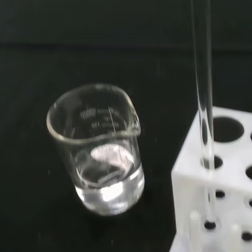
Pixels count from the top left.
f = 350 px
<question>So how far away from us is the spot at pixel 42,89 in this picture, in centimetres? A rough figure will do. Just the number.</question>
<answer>47</answer>
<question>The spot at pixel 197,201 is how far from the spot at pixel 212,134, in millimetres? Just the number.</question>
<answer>61</answer>
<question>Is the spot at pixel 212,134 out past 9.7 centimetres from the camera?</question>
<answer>yes</answer>
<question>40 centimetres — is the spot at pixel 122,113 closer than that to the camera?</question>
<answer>yes</answer>
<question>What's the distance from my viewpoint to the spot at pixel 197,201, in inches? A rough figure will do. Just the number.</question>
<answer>10</answer>
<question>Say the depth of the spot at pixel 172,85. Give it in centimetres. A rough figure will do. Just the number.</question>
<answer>44</answer>
